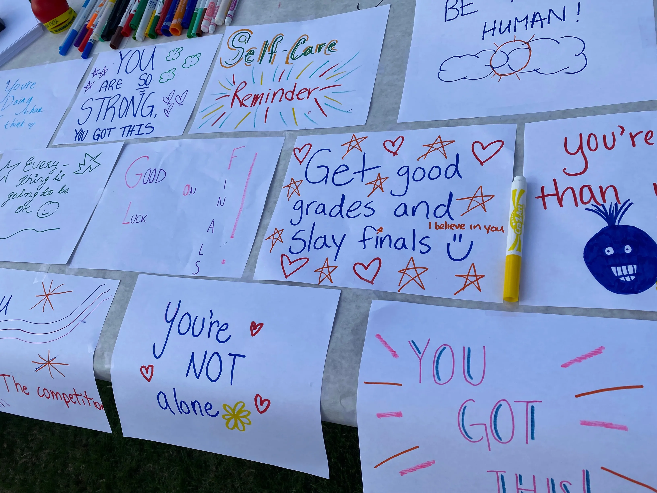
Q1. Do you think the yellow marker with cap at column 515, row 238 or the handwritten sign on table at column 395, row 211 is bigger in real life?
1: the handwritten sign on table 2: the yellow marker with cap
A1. 1: the handwritten sign on table

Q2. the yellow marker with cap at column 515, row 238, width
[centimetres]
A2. 1.5 cm

